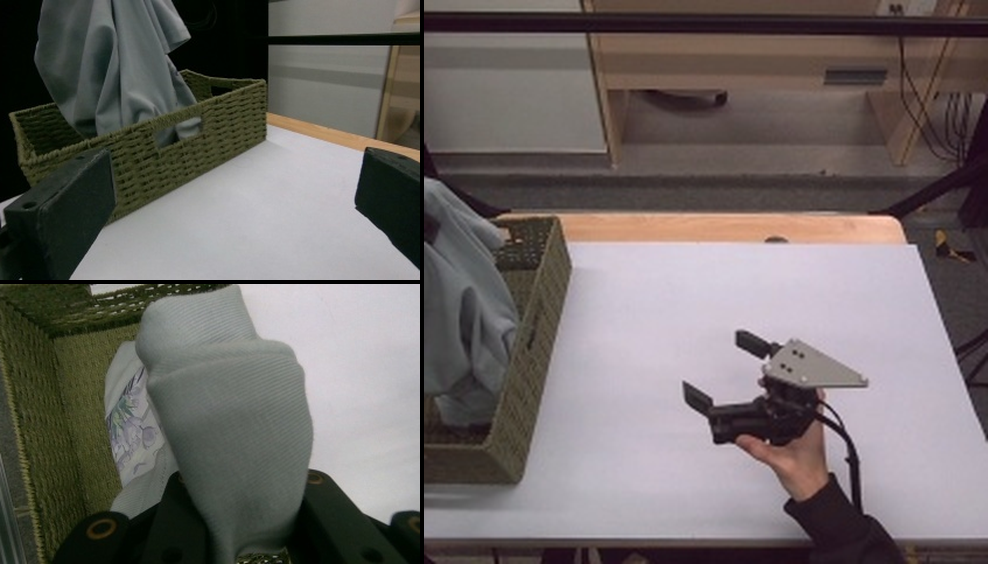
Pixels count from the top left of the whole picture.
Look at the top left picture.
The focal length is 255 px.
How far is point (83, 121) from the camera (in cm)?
35.2
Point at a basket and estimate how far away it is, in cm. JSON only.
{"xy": [216, 129], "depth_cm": 41.2}
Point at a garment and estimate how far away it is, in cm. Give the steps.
Location: (112, 64)
Edge pixels: (38, 71), (170, 59)
Size in the image = sqrt((170 - 38)^2 + (71 - 59)^2) = 133 px
Actual size: about 17.8 cm
Depth = focal length * actual size / size in the image = 255 * 17.8 / 133 = 34.1 cm
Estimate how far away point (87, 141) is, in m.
0.293
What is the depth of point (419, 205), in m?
0.069
